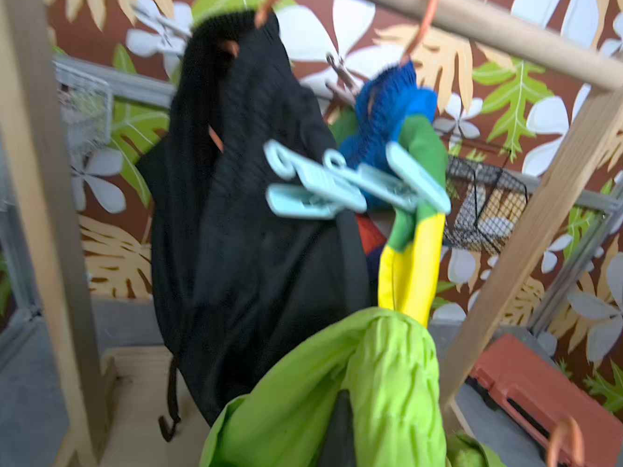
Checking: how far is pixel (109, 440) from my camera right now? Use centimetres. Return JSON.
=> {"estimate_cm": 46.4}
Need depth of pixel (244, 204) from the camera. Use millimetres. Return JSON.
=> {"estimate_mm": 223}
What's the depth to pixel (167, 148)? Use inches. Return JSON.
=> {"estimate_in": 12.6}
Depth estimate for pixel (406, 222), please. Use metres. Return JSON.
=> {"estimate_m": 0.176}
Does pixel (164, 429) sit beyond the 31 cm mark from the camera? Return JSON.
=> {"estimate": true}
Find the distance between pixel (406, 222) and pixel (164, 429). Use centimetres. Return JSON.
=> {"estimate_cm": 47.6}
